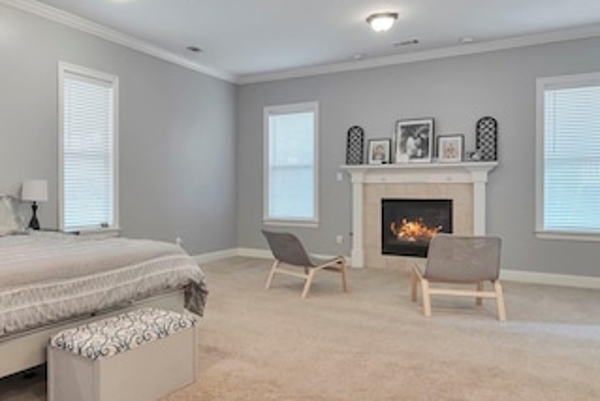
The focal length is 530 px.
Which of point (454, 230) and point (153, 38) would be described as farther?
point (454, 230)

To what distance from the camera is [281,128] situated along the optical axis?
27.5 feet

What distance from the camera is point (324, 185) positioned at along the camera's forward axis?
320 inches

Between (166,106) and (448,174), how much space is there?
12.3 ft

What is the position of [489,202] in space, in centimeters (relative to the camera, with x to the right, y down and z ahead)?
(225, 3, 731)

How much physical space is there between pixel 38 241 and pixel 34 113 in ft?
6.15

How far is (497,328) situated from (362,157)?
3.65 meters

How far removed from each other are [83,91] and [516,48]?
520 cm

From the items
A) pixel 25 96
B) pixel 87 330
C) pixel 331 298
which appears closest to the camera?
pixel 87 330

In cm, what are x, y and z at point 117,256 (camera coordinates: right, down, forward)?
(-112, 35, 308)

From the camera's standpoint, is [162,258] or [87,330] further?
[162,258]

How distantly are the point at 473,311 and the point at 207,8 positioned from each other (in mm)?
3854

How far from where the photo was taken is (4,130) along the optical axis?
4480 mm

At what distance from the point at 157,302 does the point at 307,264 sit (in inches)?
96.9

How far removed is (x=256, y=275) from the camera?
675 cm

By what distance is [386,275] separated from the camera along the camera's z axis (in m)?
7.20

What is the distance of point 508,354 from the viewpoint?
3.98m

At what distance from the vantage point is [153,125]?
6.52m

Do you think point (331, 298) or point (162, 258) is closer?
point (162, 258)

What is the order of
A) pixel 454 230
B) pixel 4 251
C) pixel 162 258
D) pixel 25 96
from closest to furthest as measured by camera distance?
pixel 4 251 < pixel 162 258 < pixel 25 96 < pixel 454 230

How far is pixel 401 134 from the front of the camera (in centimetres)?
769

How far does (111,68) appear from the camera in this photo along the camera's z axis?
19.0 ft

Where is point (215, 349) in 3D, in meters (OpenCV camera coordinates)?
(-0.60, 1.04, 3.62)
